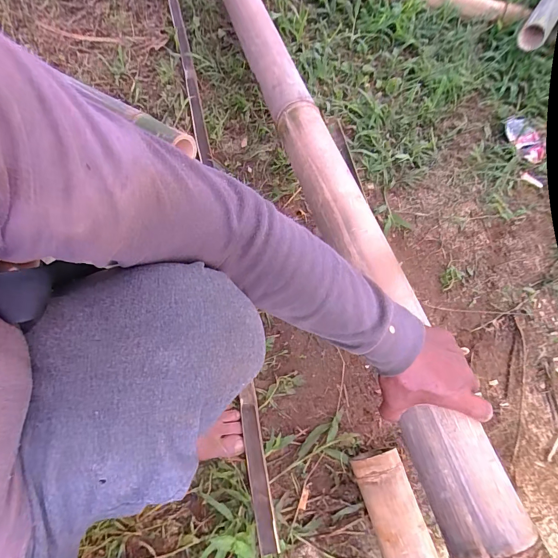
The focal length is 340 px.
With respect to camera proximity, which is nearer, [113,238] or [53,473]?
[113,238]

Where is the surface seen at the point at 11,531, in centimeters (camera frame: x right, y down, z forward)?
(-18.9, 17.8, 23.1)

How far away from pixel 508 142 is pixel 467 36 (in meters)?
0.402

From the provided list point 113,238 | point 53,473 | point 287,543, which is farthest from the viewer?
point 287,543

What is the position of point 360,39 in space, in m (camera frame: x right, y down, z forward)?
(0.242, -0.718, 1.058)

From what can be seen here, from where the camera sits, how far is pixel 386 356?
345 millimetres

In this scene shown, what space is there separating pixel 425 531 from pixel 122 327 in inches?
19.44

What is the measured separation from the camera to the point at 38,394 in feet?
0.760

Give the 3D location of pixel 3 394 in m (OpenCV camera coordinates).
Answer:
(-0.158, 0.066, 0.189)

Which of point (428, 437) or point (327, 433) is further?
point (327, 433)

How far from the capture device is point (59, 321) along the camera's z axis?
0.754ft

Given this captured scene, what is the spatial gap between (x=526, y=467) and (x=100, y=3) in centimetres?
166.6

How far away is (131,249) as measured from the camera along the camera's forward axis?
213mm

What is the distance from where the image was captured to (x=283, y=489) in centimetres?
52.3

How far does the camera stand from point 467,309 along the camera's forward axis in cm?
66.9

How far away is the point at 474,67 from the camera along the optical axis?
0.962 metres

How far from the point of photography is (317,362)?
61.8 centimetres

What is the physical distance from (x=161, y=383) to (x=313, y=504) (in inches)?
17.29

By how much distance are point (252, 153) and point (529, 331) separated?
0.705 meters

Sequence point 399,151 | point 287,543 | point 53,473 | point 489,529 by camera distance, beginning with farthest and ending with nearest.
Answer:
1. point 399,151
2. point 287,543
3. point 489,529
4. point 53,473

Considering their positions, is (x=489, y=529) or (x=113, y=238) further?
(x=489, y=529)

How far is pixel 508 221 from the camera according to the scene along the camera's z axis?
0.761 metres

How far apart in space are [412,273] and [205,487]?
1.774 ft
